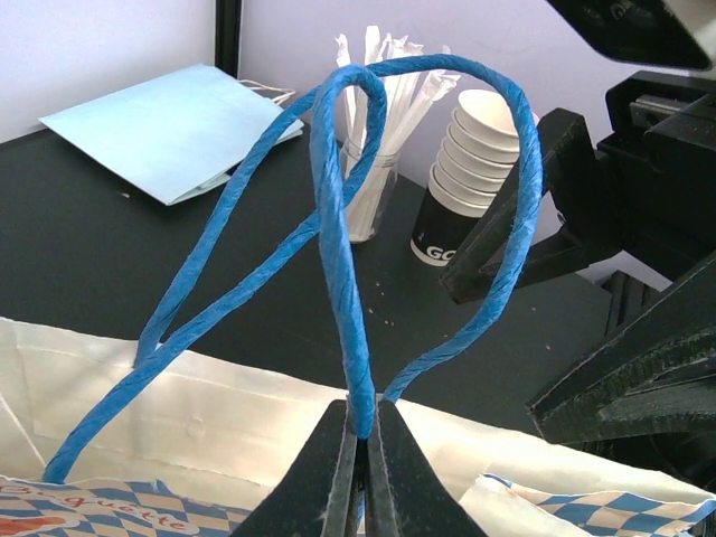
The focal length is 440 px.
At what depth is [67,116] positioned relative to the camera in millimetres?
533

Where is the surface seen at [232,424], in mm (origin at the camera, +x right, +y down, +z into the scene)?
(-65, 79, 225)

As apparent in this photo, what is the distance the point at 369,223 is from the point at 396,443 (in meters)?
0.47

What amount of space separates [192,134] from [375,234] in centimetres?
27.2

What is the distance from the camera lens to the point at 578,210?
6.70 inches

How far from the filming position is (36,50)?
1.671 feet

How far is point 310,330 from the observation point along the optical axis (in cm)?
44.3

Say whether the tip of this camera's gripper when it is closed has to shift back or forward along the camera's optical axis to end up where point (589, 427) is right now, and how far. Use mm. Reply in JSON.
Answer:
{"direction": "forward", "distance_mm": 20}

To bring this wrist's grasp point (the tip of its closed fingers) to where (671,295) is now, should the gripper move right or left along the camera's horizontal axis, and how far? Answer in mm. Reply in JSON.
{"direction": "right", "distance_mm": 71}

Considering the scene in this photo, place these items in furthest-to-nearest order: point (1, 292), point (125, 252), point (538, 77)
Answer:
1. point (538, 77)
2. point (125, 252)
3. point (1, 292)

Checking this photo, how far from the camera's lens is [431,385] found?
435 mm

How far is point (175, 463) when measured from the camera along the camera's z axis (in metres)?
0.21

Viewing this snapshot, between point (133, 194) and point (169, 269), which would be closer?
point (169, 269)

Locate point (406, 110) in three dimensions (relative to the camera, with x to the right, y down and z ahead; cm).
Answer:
(4.9, -16.5, 45.0)

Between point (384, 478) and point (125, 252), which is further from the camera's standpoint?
point (125, 252)

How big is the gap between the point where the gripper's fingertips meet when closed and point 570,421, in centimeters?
5.8

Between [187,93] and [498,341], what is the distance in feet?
1.77

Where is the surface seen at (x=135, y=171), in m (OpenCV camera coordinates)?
(-0.259, -0.115, 0.505)

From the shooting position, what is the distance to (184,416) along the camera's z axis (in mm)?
221

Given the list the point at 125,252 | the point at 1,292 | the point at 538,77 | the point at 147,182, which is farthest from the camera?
the point at 538,77

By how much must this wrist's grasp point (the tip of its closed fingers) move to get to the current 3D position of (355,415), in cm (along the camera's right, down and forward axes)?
(-0.1, -0.7, -1.6)

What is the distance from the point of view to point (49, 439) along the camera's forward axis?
0.656 ft

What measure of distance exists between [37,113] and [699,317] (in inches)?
27.23

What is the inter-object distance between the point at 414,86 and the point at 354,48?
0.26 m

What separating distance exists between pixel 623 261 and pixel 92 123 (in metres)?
0.74

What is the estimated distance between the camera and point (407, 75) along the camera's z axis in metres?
0.44

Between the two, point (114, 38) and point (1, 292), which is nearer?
point (1, 292)
